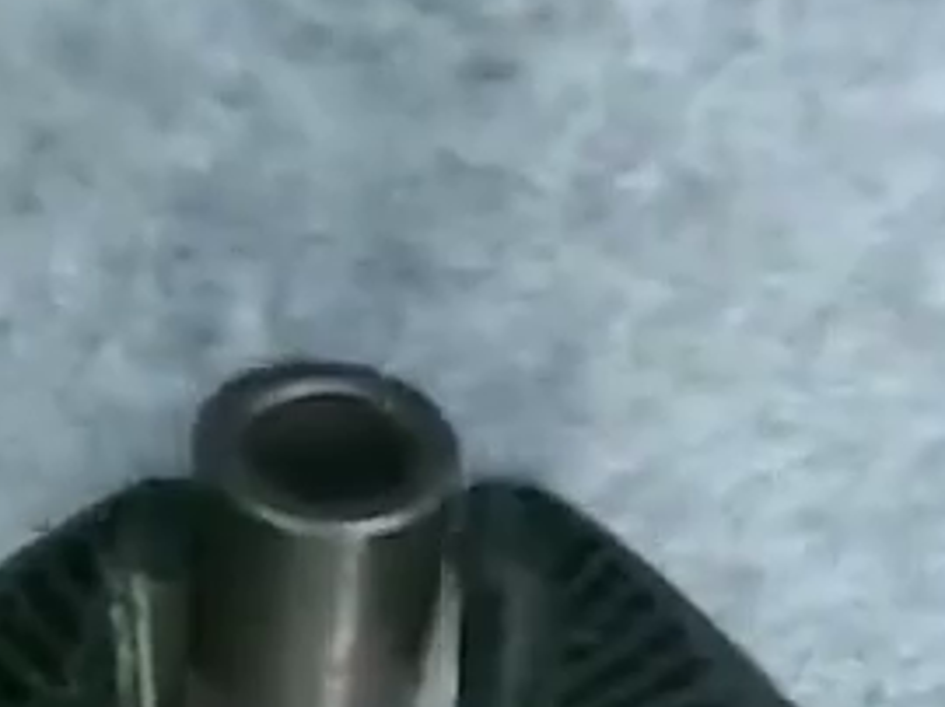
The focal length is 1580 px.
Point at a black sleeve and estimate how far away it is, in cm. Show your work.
Location: (309, 607)
Endpoints: (184, 598), (435, 619)
Apparent size = √((435 - 184)² + (619 - 598)²) = 252 px
Actual size ≈ 1.8 cm
Depth = focal length · actual size / apparent size = 1580 · 1.8 / 252 = 11.3 cm
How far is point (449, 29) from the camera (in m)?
0.10
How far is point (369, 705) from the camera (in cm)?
11.3
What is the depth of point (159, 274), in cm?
10.7
